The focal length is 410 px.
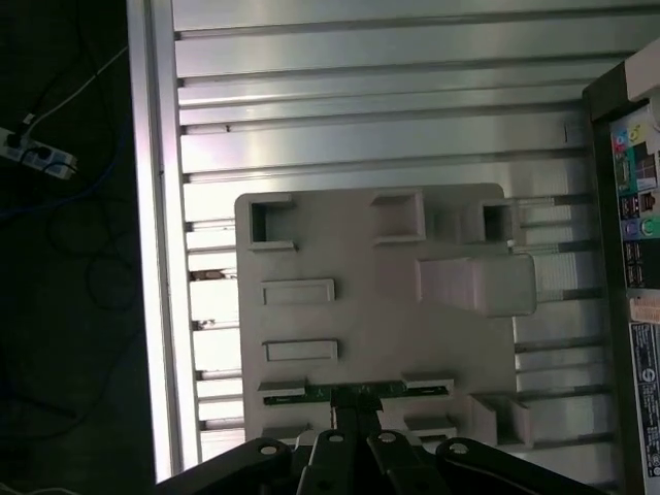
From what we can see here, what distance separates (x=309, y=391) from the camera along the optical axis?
1.029 ft

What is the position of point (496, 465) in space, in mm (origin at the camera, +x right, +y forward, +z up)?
(44, 105, -55)

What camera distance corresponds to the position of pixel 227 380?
12.85 inches

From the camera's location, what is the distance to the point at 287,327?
1.051 feet

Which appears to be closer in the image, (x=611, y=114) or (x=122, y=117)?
(x=611, y=114)

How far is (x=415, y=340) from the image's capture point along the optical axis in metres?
0.324

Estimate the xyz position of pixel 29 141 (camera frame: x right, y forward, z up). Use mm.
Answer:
(-826, 1116, 309)

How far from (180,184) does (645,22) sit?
412 millimetres

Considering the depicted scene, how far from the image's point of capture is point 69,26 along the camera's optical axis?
1165 millimetres

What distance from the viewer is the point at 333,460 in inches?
4.07

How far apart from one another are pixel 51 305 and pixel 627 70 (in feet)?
4.327

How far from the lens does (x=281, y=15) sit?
0.338 metres

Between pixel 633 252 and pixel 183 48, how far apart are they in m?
0.392

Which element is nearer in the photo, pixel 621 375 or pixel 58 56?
pixel 621 375

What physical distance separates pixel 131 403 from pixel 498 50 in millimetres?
1198

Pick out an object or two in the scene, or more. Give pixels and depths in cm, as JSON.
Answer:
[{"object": "memory stick", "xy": [402, 388], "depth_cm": 30.8}, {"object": "grey tray", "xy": [361, 321], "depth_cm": 32.2}]

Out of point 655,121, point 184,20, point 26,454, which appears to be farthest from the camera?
point 26,454

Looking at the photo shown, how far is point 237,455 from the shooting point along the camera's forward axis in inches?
4.21
